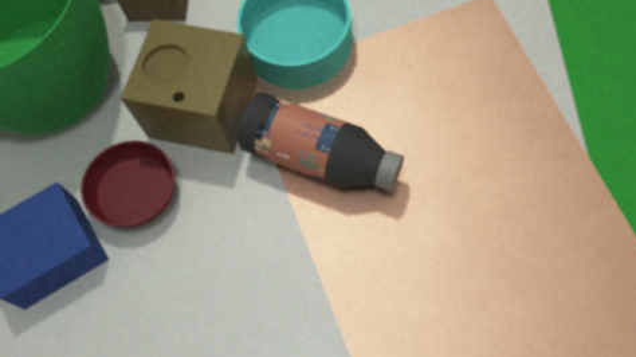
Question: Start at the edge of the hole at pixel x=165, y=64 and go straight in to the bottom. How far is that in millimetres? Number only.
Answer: 4

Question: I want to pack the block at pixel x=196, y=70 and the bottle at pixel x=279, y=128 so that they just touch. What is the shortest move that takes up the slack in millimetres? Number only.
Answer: 13

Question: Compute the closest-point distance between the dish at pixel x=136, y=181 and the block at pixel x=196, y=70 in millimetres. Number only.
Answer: 13

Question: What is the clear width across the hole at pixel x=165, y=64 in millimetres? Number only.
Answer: 38

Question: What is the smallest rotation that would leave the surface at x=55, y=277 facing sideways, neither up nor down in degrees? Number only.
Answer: 0

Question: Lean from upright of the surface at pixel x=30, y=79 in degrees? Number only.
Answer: 2

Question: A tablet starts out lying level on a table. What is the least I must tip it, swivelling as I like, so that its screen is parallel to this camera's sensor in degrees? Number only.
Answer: 26

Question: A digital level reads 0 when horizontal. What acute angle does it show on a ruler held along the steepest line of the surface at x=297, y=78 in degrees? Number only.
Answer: 89

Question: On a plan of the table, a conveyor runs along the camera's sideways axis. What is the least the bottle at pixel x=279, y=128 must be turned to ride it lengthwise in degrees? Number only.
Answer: 24

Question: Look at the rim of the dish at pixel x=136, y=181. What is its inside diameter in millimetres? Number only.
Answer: 72

